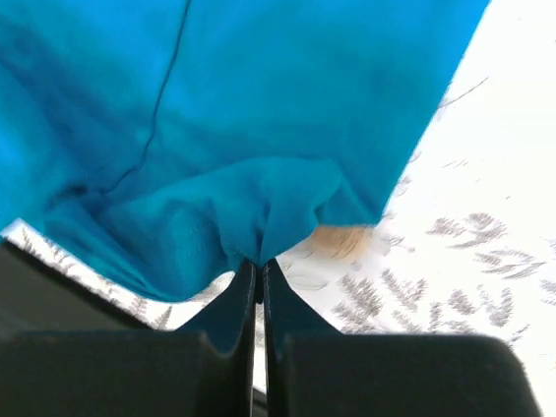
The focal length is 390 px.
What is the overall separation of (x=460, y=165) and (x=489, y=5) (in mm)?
57

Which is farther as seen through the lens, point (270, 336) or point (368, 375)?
point (270, 336)

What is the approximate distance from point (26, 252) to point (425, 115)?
251mm

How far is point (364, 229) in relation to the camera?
0.178 m

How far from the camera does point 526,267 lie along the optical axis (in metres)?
0.164

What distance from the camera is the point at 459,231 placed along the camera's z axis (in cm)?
16.6

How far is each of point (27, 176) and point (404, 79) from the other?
156 mm

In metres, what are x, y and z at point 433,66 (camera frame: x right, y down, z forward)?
(0.058, -0.053, 0.146)

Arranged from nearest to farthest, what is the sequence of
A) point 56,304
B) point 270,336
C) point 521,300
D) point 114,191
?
point 270,336 → point 521,300 → point 114,191 → point 56,304

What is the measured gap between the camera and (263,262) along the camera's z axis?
5.47 inches

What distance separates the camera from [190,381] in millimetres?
32

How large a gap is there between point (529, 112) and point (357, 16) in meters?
0.073

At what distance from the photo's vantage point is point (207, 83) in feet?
0.564

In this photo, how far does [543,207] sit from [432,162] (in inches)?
1.80

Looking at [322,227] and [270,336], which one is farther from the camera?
[322,227]

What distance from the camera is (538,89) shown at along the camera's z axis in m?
0.142

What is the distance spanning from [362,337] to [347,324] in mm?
172

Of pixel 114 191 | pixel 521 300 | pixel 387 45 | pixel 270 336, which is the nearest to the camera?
pixel 270 336

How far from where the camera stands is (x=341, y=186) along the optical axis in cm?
16.7

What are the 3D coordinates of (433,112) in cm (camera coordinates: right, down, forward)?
(6.0, -3.7, 15.2)

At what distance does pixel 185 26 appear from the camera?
16.8 centimetres

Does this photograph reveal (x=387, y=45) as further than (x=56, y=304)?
No

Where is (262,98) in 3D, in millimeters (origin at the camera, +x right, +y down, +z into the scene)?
(-7, -47, 168)
